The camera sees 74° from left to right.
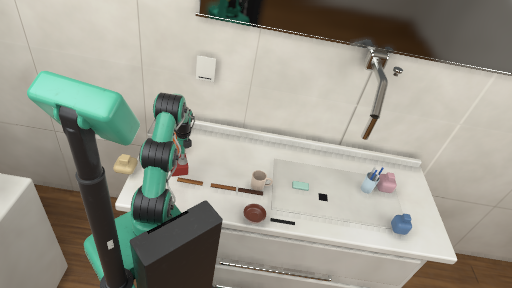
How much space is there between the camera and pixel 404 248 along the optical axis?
163.4 cm

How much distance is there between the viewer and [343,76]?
1786 millimetres

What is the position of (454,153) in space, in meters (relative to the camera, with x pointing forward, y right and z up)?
(2.070, 1.206, -0.058)

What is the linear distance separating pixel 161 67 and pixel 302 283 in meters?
1.451

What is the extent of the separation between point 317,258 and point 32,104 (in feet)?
6.252

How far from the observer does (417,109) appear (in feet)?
6.181

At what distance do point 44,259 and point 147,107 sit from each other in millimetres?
1005

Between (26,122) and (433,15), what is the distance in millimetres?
2394

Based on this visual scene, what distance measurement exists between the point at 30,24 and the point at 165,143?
1279 mm

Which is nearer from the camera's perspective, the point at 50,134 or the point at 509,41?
the point at 509,41

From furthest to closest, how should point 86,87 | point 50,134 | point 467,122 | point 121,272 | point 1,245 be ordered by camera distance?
point 50,134 → point 467,122 → point 1,245 → point 121,272 → point 86,87

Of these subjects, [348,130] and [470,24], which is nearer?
[470,24]

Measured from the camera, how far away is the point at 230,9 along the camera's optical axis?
1568 millimetres

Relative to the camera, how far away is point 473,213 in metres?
2.419

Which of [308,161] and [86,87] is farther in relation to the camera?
[308,161]

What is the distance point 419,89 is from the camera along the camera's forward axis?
180.1 cm

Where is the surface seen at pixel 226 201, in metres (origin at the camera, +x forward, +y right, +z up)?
(1.671, -0.145, -0.282)

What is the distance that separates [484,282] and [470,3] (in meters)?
2.162

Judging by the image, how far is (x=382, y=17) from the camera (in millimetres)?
1537

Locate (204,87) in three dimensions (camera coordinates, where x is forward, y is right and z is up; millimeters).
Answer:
(1899, -287, 315)

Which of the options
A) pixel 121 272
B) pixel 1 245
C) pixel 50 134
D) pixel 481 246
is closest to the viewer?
pixel 121 272

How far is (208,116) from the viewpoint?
203.2cm

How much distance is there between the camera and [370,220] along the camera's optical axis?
5.630 ft
